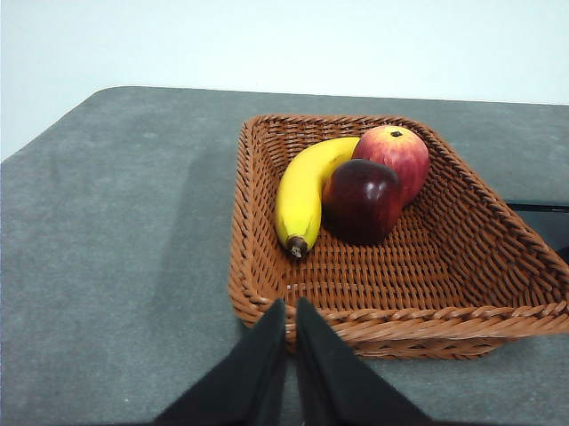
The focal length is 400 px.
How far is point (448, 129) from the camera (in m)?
0.601
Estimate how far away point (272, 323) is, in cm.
10.3
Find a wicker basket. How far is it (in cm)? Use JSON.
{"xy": [460, 281], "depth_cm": 29.3}
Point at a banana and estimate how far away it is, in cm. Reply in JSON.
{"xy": [299, 194], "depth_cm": 31.5}
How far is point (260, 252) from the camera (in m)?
0.248
